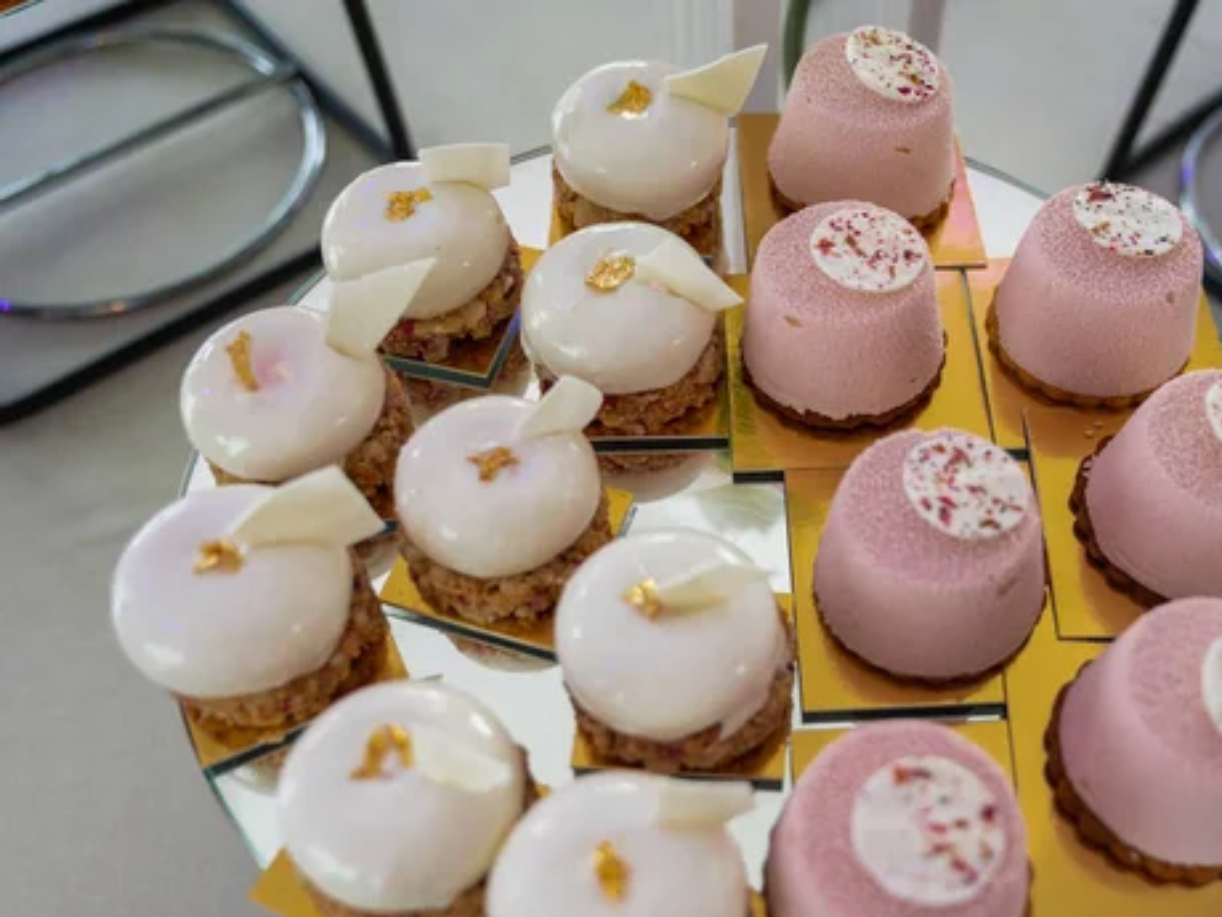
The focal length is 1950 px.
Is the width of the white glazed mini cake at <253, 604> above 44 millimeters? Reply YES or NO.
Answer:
YES
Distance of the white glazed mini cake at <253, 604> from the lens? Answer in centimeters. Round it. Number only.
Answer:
42
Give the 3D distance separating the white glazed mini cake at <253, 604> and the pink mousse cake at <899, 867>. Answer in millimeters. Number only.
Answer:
149
